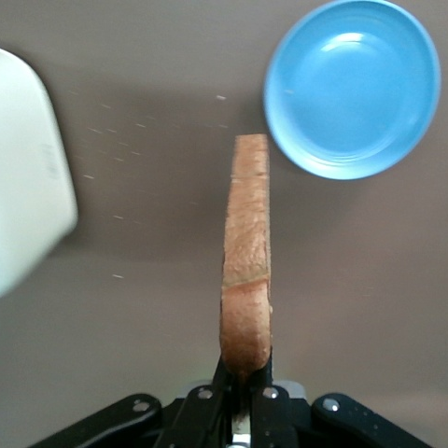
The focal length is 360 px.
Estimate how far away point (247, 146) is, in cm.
18.2
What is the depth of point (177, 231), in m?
0.51
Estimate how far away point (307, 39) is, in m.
0.39
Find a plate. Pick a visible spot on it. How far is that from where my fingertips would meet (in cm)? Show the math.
Where the fingertips would meet: at (246, 364), depth ~ 16.4 cm
Plate: at (352, 86), depth ~ 42.4 cm
Ahead = object depth - fingertip depth = 42.4 - 16.4 = 26.0 cm
Right of the fingertips ~ 10.8 cm
Down from the fingertips ~ -22.9 cm
Total distance = sqrt(ahead**2 + right**2 + down**2) = sqrt(26.0**2 + 10.8**2 + (-22.9)**2) = 36.3 cm
